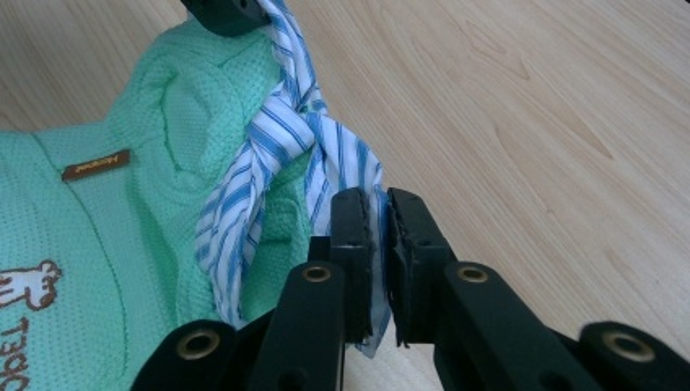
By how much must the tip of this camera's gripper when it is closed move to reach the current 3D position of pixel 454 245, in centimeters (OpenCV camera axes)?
(4.8, 1.7, 6.8)

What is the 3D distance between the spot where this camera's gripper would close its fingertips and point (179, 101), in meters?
0.08

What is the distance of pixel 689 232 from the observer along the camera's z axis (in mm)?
199

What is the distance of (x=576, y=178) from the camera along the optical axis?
0.676 feet

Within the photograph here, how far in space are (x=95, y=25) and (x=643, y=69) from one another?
1.200 ft

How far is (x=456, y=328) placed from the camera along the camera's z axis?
63mm

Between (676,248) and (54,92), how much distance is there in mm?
352

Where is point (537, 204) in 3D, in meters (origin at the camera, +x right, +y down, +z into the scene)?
(0.108, 0.004, 0.196)

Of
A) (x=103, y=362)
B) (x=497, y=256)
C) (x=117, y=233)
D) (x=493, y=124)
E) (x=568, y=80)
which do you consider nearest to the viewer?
(x=103, y=362)

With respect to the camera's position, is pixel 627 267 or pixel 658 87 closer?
pixel 627 267

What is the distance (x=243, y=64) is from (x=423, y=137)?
0.12 m

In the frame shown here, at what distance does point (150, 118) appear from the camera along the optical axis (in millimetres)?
137

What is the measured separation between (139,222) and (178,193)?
1.96 inches

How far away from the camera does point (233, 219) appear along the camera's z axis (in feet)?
0.29

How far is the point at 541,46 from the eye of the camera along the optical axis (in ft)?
0.81

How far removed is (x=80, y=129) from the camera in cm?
18.1

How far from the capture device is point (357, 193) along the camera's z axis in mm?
89

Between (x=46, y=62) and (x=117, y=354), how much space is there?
16.9cm

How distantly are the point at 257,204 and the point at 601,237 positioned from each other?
193mm

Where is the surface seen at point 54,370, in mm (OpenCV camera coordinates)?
(-112, 67, 136)

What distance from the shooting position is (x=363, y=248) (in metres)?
0.07

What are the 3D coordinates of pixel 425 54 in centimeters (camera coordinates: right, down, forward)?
(5.4, -9.4, 23.2)

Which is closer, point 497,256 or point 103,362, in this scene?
point 103,362

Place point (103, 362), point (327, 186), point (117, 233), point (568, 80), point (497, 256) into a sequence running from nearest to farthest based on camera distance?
point (327, 186)
point (103, 362)
point (117, 233)
point (497, 256)
point (568, 80)

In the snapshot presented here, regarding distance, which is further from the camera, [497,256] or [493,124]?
[493,124]

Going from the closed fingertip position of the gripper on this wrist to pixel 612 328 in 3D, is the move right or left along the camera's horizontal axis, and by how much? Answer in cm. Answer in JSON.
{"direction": "right", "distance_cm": 3.5}

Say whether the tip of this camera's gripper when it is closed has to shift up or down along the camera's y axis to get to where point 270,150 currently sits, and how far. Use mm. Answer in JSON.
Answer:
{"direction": "up", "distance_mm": 20}
